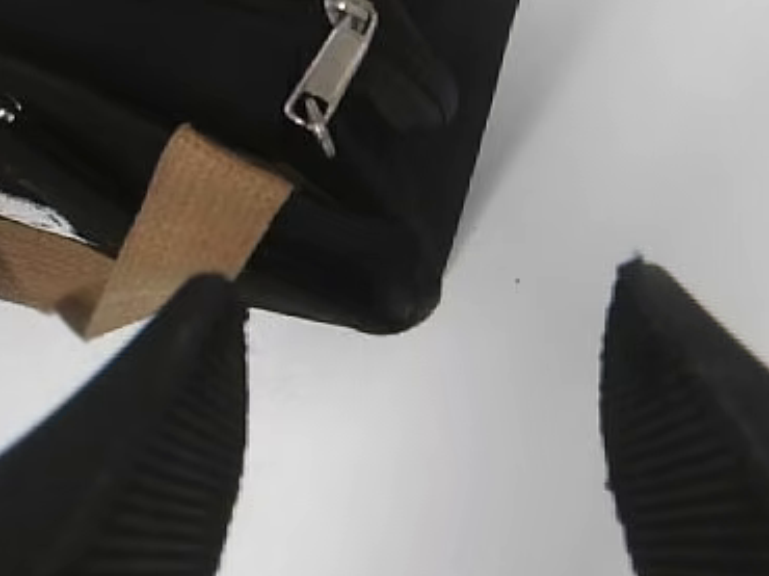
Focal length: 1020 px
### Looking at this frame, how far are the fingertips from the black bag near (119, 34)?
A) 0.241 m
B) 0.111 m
B)

